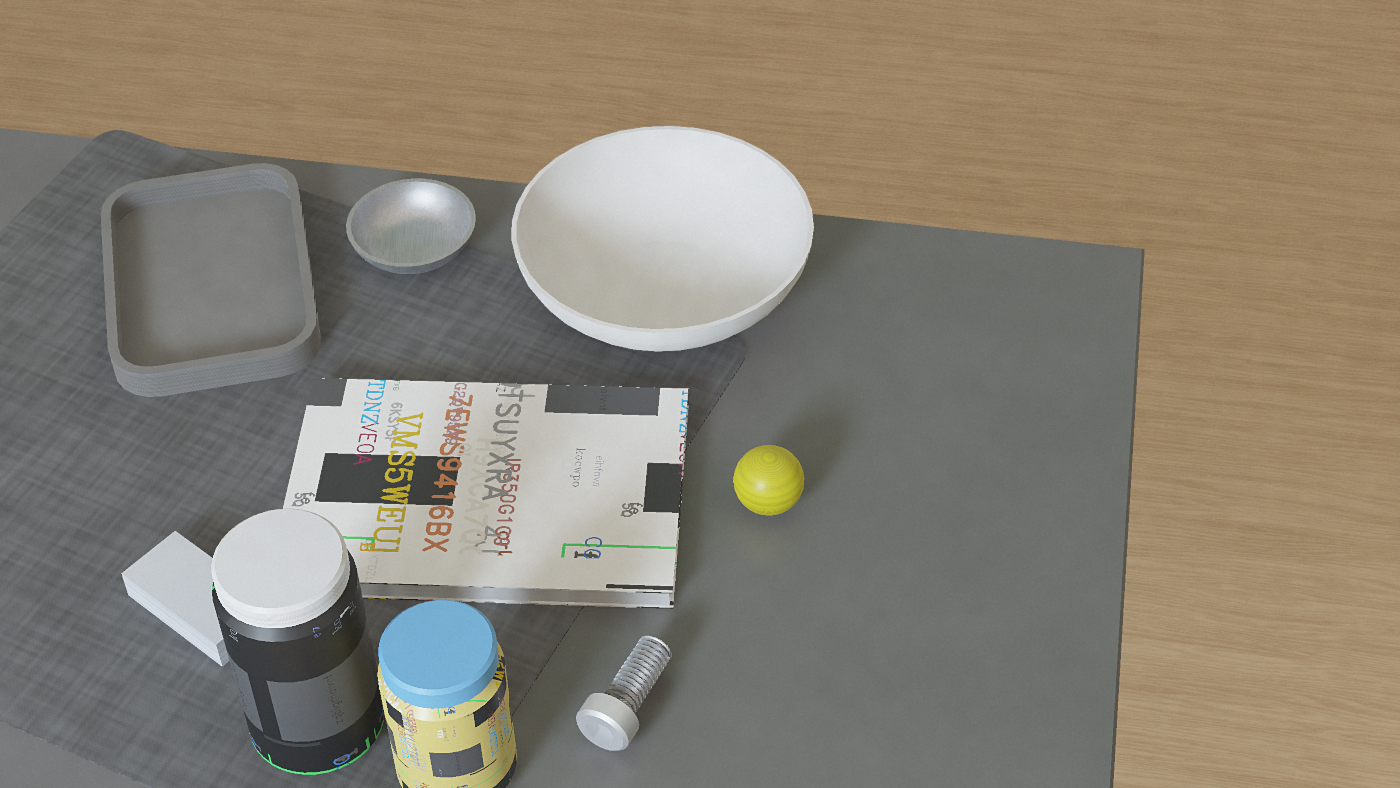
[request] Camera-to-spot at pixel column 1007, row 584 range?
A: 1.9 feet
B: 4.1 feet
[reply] B
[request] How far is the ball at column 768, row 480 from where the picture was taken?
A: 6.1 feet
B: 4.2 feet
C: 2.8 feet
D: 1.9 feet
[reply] B
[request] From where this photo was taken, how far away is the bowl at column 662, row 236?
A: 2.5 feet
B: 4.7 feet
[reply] B
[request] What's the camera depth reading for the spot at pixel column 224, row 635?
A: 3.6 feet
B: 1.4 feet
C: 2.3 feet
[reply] A
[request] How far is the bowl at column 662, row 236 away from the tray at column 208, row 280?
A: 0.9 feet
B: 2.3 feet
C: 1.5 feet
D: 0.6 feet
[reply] A
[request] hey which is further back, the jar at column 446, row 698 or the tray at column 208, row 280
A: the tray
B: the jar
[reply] A
